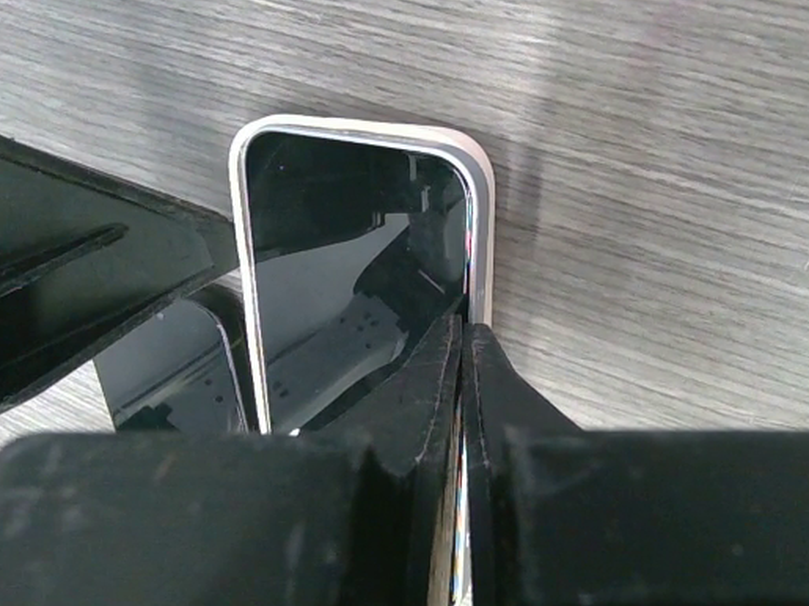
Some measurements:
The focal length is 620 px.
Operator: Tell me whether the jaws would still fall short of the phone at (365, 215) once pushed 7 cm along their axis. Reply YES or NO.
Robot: NO
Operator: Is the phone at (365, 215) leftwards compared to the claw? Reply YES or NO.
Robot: YES
